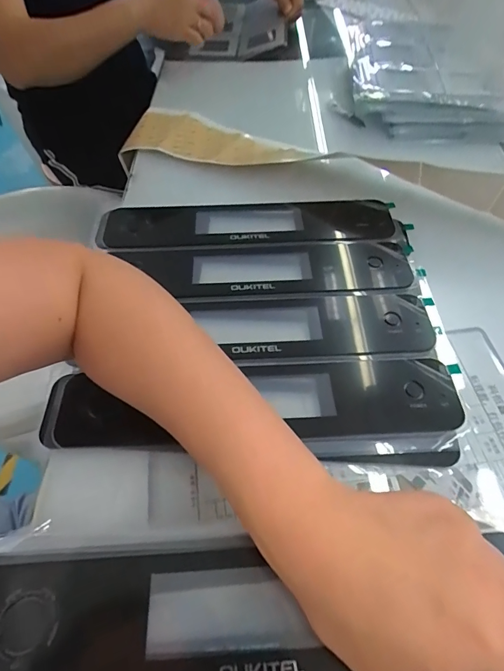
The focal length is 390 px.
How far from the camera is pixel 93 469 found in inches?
11.48

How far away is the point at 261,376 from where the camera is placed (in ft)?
1.076

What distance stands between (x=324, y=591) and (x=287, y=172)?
0.435 meters

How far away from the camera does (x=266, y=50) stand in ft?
2.198

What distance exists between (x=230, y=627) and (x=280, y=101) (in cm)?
79.5

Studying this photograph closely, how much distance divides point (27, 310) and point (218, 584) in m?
0.188

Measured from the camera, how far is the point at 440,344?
34.2 centimetres

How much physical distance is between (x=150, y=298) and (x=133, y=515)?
0.510 ft

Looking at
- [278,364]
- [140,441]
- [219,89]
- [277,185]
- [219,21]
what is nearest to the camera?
[140,441]

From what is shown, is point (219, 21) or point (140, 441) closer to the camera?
point (140, 441)

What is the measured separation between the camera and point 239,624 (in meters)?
0.212

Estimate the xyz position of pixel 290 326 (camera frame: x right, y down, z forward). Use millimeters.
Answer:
(35, -8, 352)

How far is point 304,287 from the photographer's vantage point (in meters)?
0.378

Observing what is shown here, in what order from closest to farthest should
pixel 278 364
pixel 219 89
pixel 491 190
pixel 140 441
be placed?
pixel 140 441 < pixel 278 364 < pixel 491 190 < pixel 219 89

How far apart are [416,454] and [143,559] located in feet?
0.655

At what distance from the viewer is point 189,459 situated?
294mm

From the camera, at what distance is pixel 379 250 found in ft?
1.316

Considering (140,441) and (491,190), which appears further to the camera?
(491,190)

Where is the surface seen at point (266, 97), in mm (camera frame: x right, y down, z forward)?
(26, -435, 713)

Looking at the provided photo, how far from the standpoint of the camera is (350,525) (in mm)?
191

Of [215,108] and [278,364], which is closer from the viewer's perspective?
[278,364]

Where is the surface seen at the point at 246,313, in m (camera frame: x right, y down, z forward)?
(-0.005, -0.020, 0.364)

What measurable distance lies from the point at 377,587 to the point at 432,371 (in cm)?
19.5
